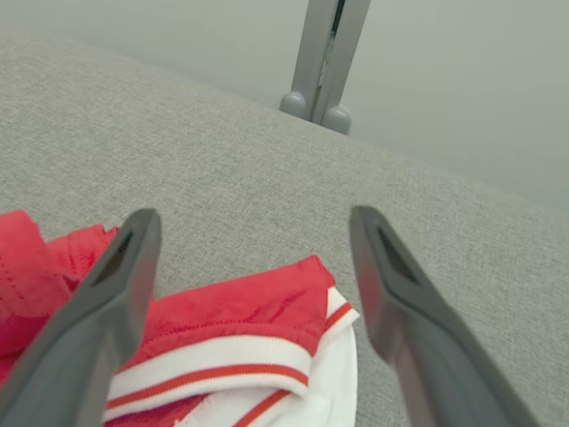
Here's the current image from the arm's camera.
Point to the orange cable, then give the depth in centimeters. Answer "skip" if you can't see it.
skip
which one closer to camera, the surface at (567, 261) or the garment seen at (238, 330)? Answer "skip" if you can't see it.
The garment seen at (238, 330).
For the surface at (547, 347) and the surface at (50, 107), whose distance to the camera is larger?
The surface at (50, 107).
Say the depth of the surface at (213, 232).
27.4 centimetres.
